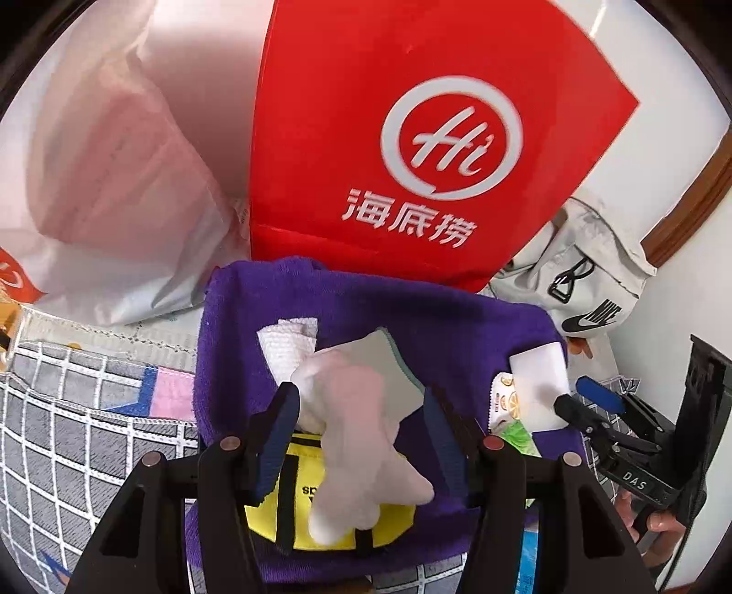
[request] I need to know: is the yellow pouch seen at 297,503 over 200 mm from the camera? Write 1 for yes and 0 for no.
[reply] 0
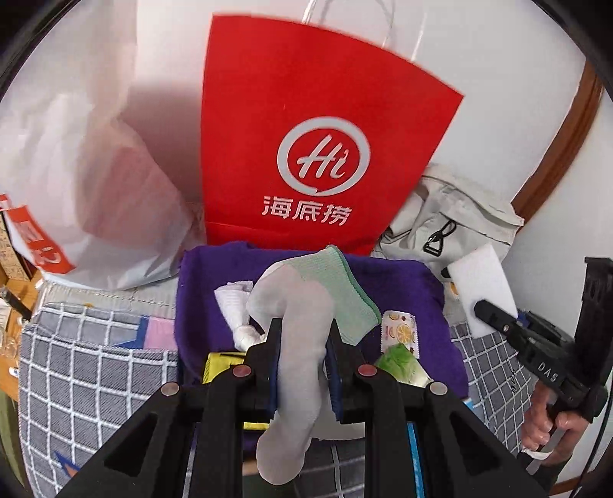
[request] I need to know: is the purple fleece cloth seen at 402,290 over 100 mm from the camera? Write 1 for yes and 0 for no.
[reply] 1
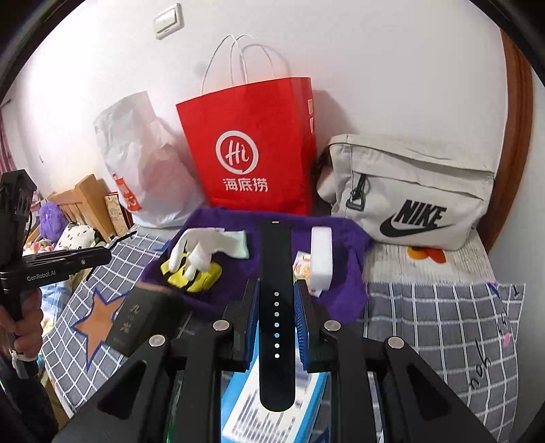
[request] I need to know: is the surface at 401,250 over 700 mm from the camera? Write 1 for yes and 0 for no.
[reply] 0
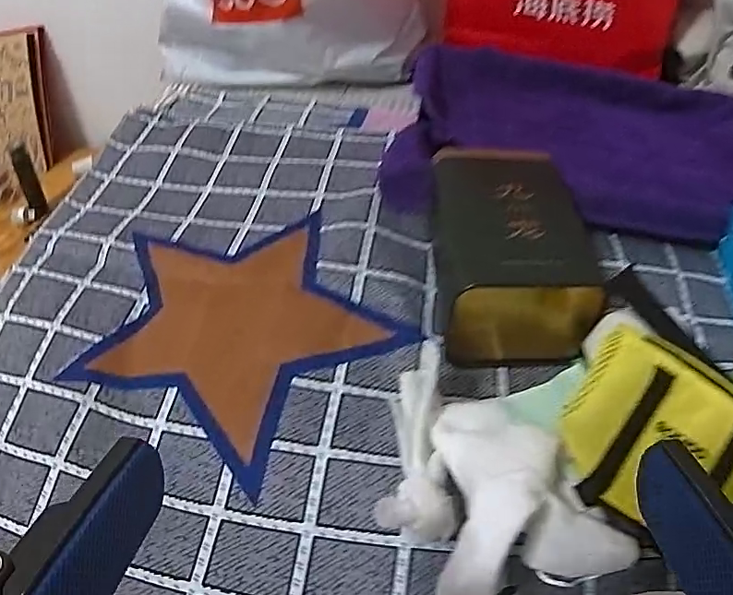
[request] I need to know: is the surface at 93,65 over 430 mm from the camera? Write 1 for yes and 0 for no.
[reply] 1
